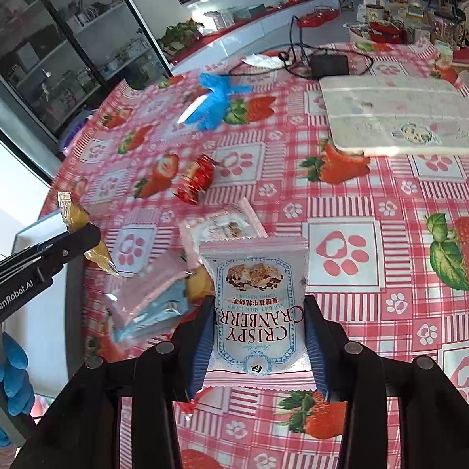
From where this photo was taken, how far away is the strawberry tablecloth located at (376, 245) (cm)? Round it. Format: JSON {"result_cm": 20}
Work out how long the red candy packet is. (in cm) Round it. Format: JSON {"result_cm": 6}
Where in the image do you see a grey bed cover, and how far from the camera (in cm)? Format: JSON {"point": null, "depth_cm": null}
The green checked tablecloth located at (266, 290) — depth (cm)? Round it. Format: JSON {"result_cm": null}
